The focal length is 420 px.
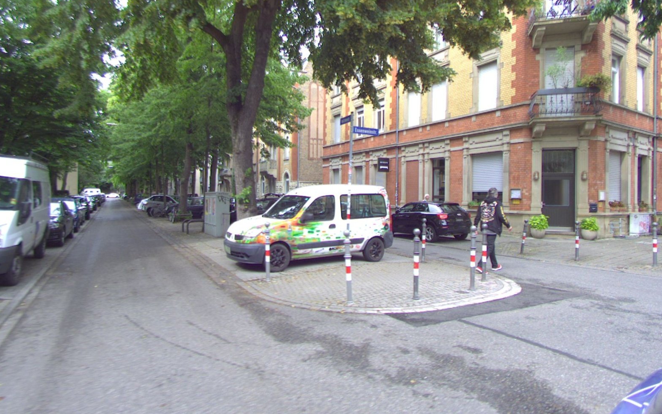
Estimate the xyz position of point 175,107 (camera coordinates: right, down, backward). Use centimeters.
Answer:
(-578, -356, -1512)

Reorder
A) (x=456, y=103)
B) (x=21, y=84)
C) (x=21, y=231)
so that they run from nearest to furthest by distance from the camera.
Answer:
(x=21, y=231), (x=456, y=103), (x=21, y=84)

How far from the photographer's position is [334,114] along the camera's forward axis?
3071cm

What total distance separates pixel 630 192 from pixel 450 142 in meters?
7.36

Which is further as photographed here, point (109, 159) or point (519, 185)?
point (109, 159)

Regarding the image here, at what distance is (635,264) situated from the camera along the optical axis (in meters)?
11.0

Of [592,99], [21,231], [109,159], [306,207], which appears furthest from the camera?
[109,159]

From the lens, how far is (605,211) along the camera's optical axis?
16564 mm

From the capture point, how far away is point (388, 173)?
24749 mm

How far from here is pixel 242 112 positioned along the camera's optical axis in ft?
36.3

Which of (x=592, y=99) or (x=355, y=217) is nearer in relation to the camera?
(x=355, y=217)

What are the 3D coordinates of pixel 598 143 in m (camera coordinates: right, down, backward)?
(9.94, -2.28, -16.47)

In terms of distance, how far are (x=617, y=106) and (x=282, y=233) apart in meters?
15.7

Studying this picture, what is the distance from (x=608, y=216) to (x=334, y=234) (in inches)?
510

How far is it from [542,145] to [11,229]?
1715 cm

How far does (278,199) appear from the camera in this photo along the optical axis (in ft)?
32.4

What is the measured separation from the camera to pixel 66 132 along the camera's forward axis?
26.7 meters

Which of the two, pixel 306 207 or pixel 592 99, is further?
pixel 592 99

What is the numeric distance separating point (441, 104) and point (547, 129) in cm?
567

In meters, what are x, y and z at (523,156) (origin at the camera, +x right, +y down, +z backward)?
(7.55, -1.93, -17.21)

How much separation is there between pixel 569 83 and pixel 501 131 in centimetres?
312

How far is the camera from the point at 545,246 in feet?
46.2

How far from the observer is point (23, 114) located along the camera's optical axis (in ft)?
88.1
